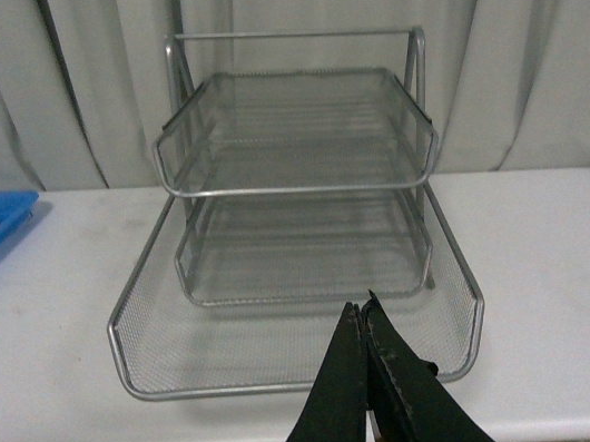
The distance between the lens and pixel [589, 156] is 0.735 meters.
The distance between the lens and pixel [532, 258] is 0.557 meters.
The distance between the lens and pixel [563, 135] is 0.711 meters.
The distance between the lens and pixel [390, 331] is 0.086 meters.
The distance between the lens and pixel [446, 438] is 0.062 meters.
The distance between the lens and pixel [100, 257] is 0.595 meters.
